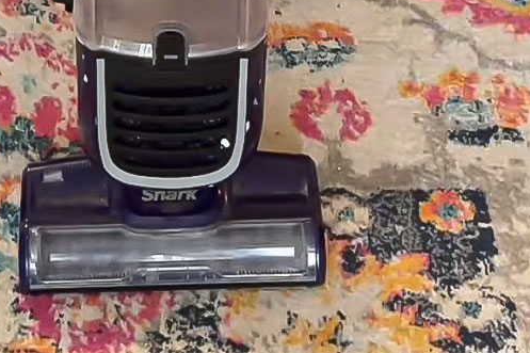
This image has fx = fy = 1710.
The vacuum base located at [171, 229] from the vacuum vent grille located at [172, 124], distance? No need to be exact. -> Approx. 15 cm
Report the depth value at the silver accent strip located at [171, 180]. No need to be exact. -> Approx. 160 cm
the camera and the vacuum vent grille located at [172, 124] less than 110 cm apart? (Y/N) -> N
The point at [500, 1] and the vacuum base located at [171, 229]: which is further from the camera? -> The point at [500, 1]
